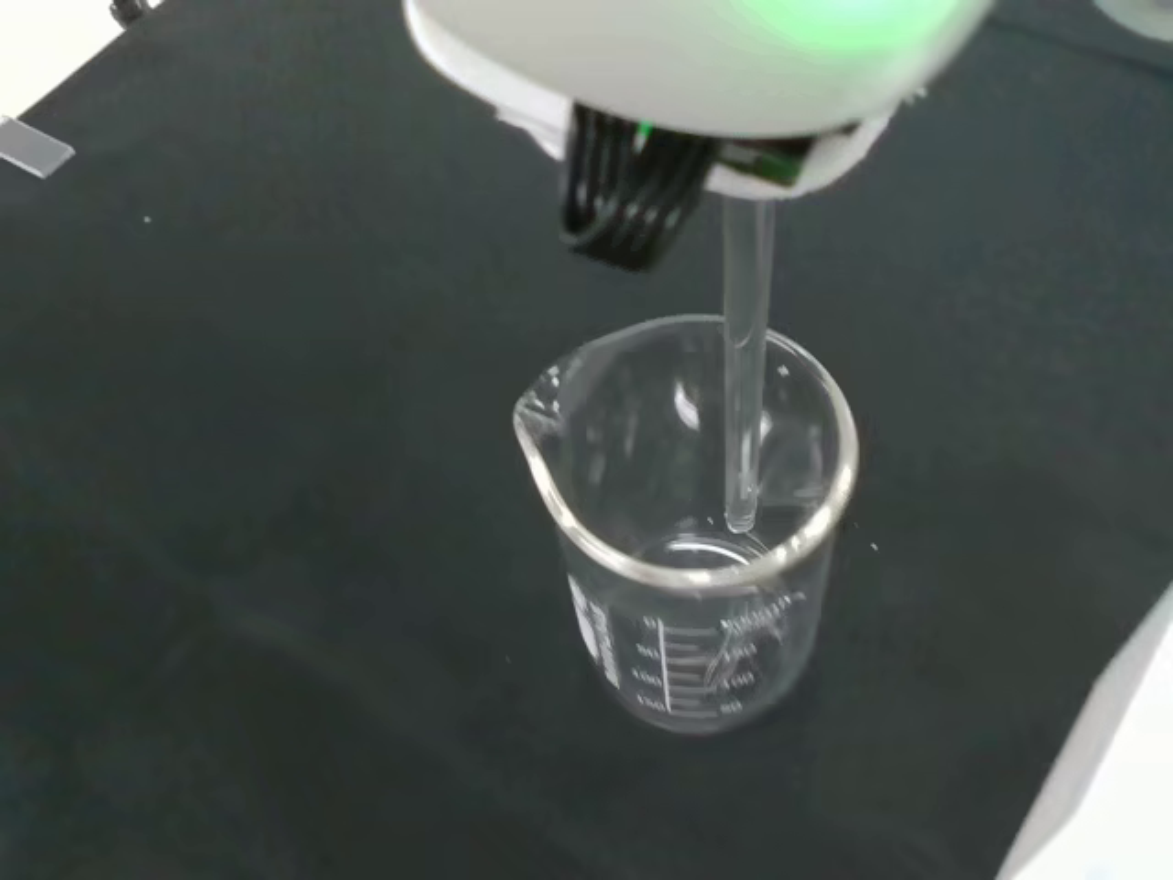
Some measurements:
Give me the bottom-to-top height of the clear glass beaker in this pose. About 9.8 centimetres.
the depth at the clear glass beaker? About 23.6 centimetres.
